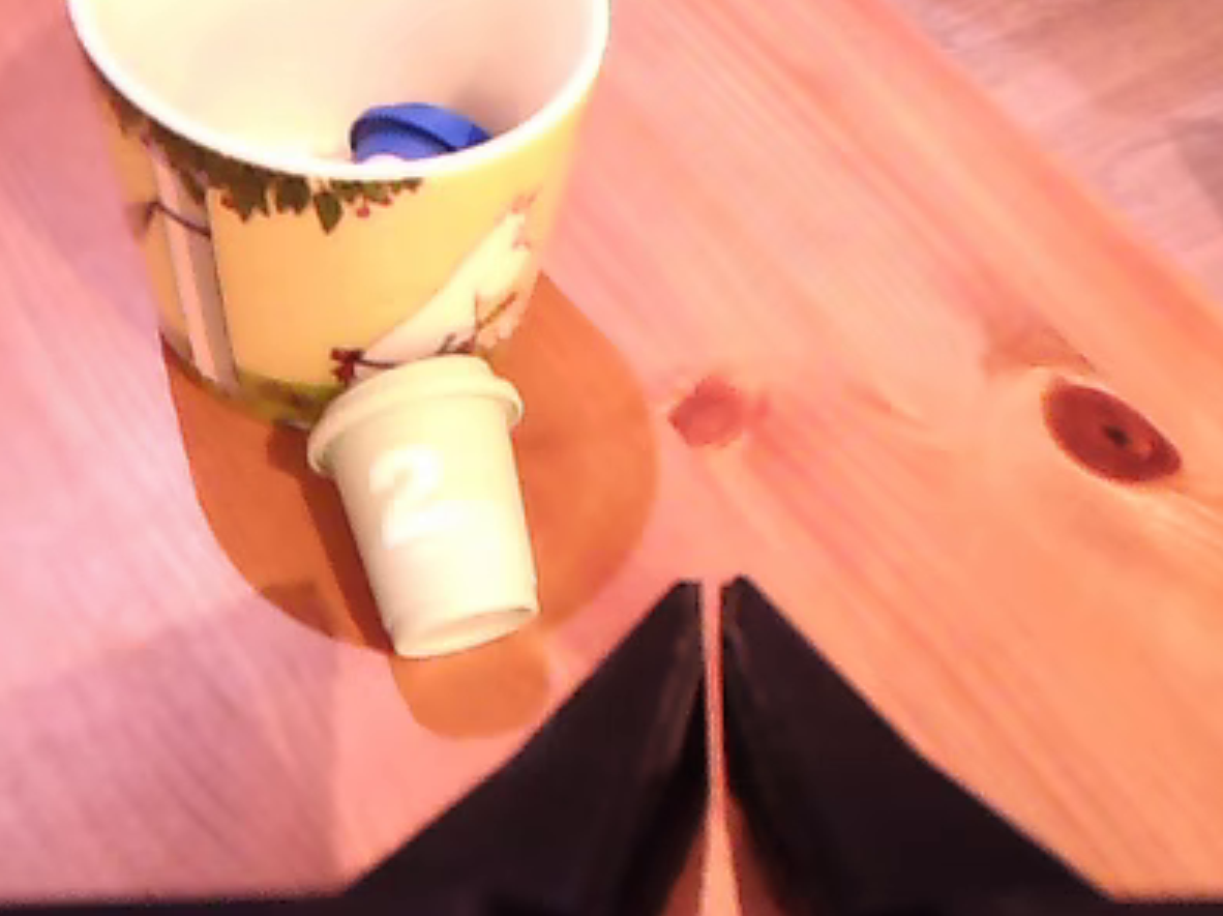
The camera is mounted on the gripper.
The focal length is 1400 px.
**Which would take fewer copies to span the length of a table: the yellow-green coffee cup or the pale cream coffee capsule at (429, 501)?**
the yellow-green coffee cup

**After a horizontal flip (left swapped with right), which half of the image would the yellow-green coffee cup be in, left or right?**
right

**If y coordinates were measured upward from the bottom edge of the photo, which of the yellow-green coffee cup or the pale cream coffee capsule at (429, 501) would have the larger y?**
the yellow-green coffee cup

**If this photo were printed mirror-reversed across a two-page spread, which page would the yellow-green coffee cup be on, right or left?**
right

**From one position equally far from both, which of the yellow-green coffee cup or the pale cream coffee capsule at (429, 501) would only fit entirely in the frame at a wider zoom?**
the yellow-green coffee cup

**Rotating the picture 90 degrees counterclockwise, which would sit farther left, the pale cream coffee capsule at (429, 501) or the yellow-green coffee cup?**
the yellow-green coffee cup

